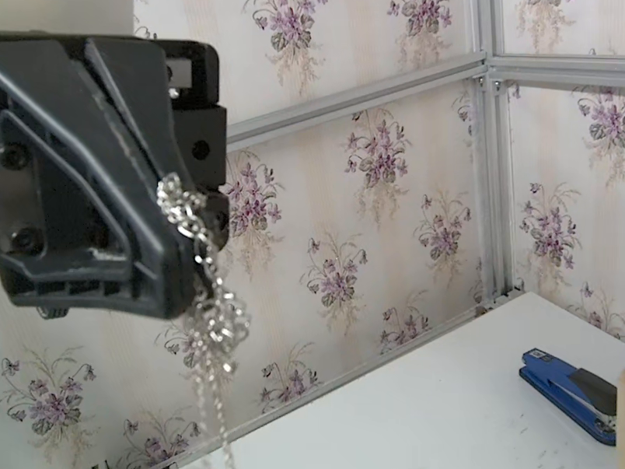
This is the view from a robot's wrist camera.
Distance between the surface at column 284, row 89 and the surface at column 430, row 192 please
It's about 0.310 metres.
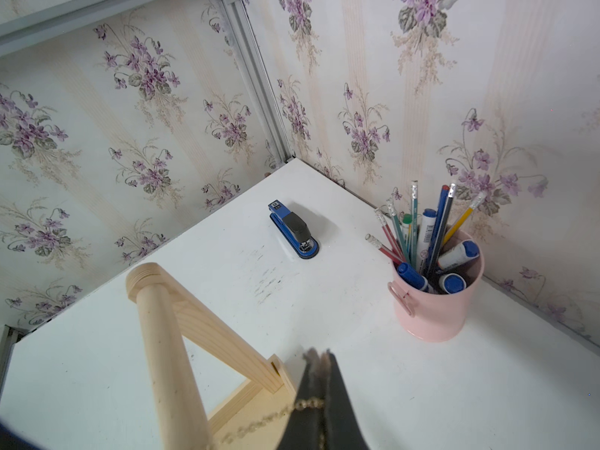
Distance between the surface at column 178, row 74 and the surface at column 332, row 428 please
It's about 0.653 metres.
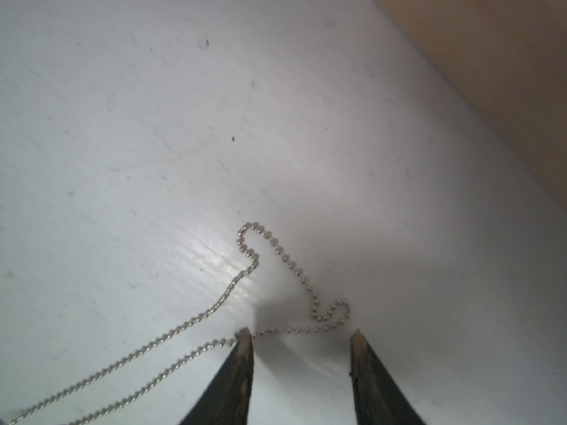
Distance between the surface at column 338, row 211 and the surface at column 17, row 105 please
It's about 0.128 metres.
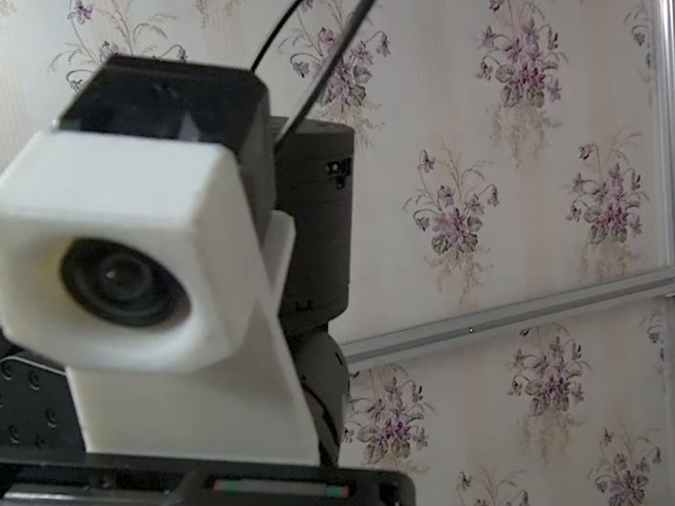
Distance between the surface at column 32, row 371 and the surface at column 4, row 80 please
It's about 0.499 metres.
